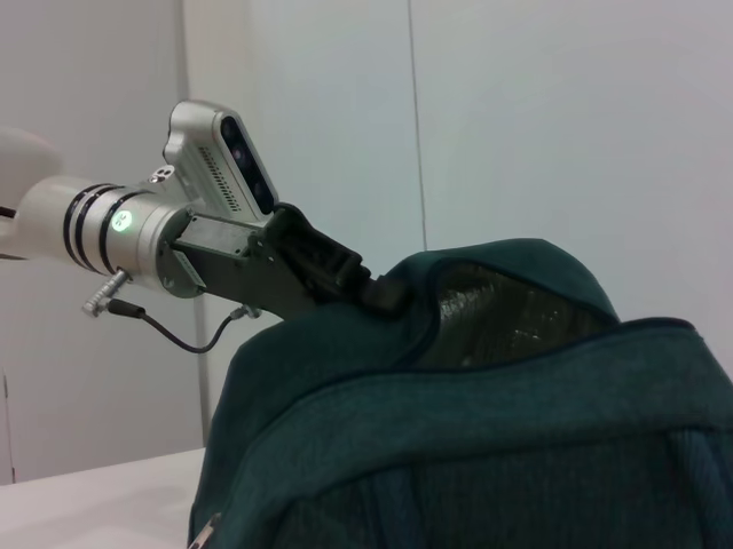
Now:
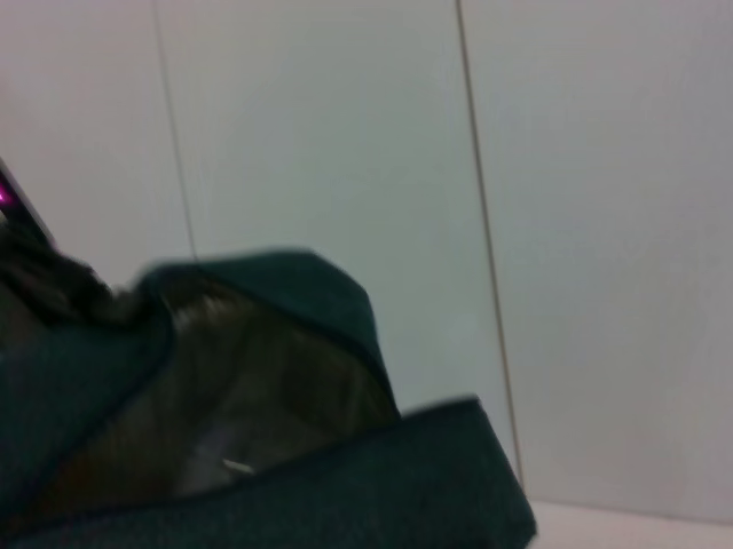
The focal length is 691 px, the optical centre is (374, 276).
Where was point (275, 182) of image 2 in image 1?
[516, 150]
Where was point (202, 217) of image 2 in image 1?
[432, 184]
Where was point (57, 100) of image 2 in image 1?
[303, 59]
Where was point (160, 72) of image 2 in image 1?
[406, 31]
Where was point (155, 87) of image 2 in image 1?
[398, 46]
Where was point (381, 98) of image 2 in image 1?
[659, 58]
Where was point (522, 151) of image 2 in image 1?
out of view
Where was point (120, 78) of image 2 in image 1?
[365, 37]
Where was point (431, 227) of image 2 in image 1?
[706, 212]
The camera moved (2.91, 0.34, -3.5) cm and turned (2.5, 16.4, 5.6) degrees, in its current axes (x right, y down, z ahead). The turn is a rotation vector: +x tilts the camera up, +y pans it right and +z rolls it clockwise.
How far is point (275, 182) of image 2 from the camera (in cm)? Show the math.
In image 1: (516, 150)
Lens distortion: small
With the camera's turn undone = (516, 150) rotated by (-2.5, -16.4, -5.6) degrees = (305, 179)
Shift in x = 305 - 275 = 30 px
Pixels from centre = 305 - 374 = -69 px
Depth = (focal length * move right - pixels from centre * move ahead) / shift = (691 * 2.91 - (-69) * (-3.5)) / 30 = (2010.81 - 241.5) / 30 = 1769.31 / 30 = 59.0 cm
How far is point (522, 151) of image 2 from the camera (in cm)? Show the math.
In image 1: out of view, so can't triangulate
Depth by eye ≈ 45.6 cm
